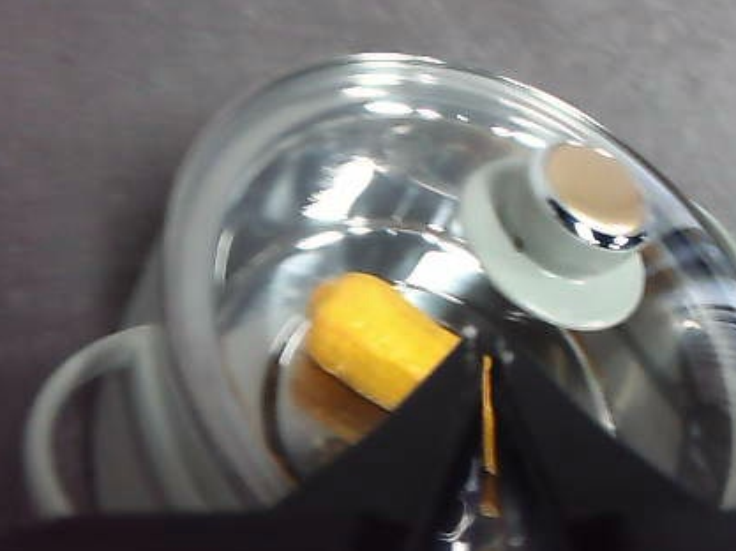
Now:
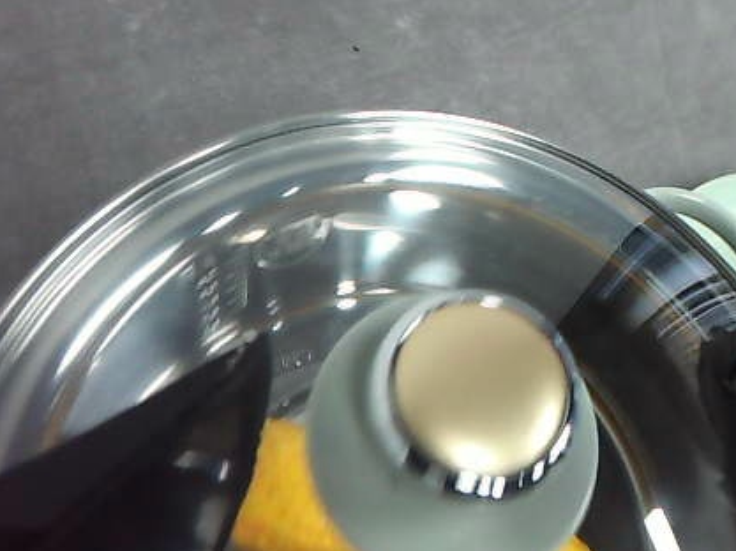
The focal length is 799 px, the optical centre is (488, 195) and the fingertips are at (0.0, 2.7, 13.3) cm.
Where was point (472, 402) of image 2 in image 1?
[587, 196]
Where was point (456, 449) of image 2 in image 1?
[576, 212]
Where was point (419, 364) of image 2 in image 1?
[559, 168]
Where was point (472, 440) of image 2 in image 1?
[585, 214]
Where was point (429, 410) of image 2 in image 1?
[563, 191]
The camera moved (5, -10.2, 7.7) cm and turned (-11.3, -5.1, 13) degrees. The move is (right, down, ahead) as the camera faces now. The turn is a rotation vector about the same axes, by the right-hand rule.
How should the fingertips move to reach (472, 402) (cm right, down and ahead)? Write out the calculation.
In image 1: (587, 196)
Lens distortion: small
Corrected for the turn = (587, 196) rotated by (11.3, 5.1, -13) degrees = (642, 5)
Shift in y = 5 − 402 = -397 px
Pixels from centre = 5 − 195 = -190 px
Depth = (focal length × move down − pixels from centre × move ahead) ÷ shift = (799 × (-10.2) − (-190) × 7.7) ÷ (-397) = (-8149.8 − (-1463)) ÷ (-397) = -6686.8 ÷ (-397) = 16.8 cm
Right of the camera = (x − centre x) × depth ÷ focal length = (472 − 488) × 16.8 ÷ 799 = -0.3 cm
Down from the camera = (y − centre y) × depth ÷ focal length = (402 − 195) × 16.8 ÷ 799 = 4.4 cm
From the fingertips = (right, down, depth) − fingertips = (-0.3, 4.4, 16.8) − (0.0, 2.7, 13.3) = (-0.3, 1.7, 3.5) cm
Would the fingertips close on that exact spot? no
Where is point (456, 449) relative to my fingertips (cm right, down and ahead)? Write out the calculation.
In image 1: (576, 212)
Lens distortion: small
Corrected for the turn = (576, 212) rotated by (11.3, 5.1, -13) degrees = (634, 24)
Shift in y = 24 − 449 = -425 px
Pixels from centre = 24 − 195 = -171 px
Depth = (focal length × move down − pixels from centre × move ahead) ÷ shift = (799 × (-10.2) − (-171) × 7.7) ÷ (-425) = (-8149.8 − (-1316.7)) ÷ (-425) = -6833.1 ÷ (-425) = 16.1 cm
Right of the camera = (x − centre x) × depth ÷ focal length = (456 − 488) × 16.1 ÷ 799 = -0.6 cm
Down from the camera = (y − centre y) × depth ÷ focal length = (449 − 195) × 16.1 ÷ 799 = 5.1 cm
From the fingertips = (right, down, depth) − fingertips = (-0.6, 5.1, 16.1) − (0.0, 2.7, 13.3) = (-0.6, 2.4, 2.8) cm
Would the fingertips close on that exact spot? no
